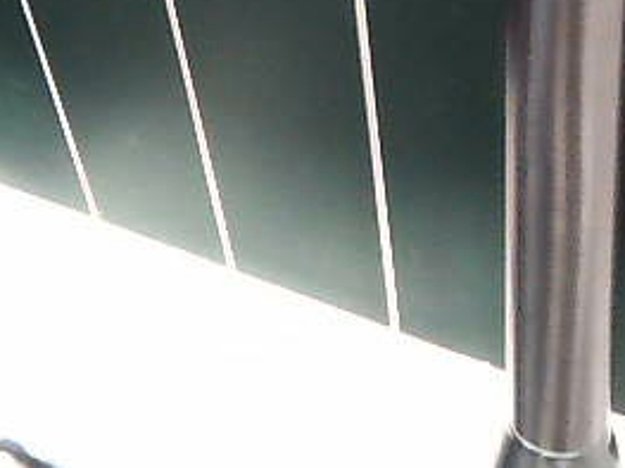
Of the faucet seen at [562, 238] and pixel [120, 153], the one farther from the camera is pixel [120, 153].
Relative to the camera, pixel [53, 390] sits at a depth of 49 centimeters.
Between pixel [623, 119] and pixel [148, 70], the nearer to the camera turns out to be pixel [623, 119].
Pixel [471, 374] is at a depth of 40 centimeters.
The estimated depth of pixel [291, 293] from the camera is 44 centimeters.
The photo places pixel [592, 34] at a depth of 19 centimeters.
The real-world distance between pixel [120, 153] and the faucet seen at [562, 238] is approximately 26 centimeters.
